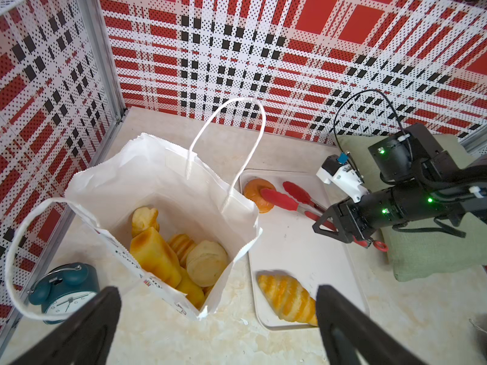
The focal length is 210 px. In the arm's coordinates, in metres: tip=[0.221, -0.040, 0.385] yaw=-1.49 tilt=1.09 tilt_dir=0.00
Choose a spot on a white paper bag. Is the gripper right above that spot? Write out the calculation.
White paper bag: at (157, 175)
Going straight down, the gripper lands at: (194, 316)
Error right in the image ≈ -0.071 m
Error up in the image ≈ 0.196 m
Image right, in the arm's axes = (cos(yaw), sin(yaw)) = (cos(-1.49), sin(-1.49)) = (0.081, -0.997)
Image up, in the arm's axes = (-sin(yaw), cos(yaw)) = (0.997, 0.081)
Move = error right * image right + error up * image up = -0.071 * (0.081, -0.997) + 0.196 * (0.997, 0.081) = (0.190, 0.087) m
Target = tip + move = (0.221, -0.040) + (0.190, 0.087) = (0.411, 0.047) m
Length of the move = sqrt(0.190^2 + 0.087^2) = 0.209 m
Lined up (within 0.02 m)? 0.209 >= 0.02, so no
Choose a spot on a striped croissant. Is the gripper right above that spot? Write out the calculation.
Striped croissant: at (291, 302)
Going straight down, the gripper lands at: (194, 316)
Error right in the image ≈ 0.204 m
Error up in the image ≈ 0.037 m
Image right, in the arm's axes = (cos(yaw), sin(yaw)) = (cos(-1.49), sin(-1.49)) = (0.081, -0.997)
Image up, in the arm's axes = (-sin(yaw), cos(yaw)) = (0.997, 0.081)
Move = error right * image right + error up * image up = 0.204 * (0.081, -0.997) + 0.037 * (0.997, 0.081) = (0.053, -0.200) m
Target = tip + move = (0.221, -0.040) + (0.053, -0.200) = (0.274, -0.240) m
Length of the move = sqrt(0.053^2 + (-0.200)^2) = 0.207 m
Lined up (within 0.02 m)? 0.207 >= 0.02, so no
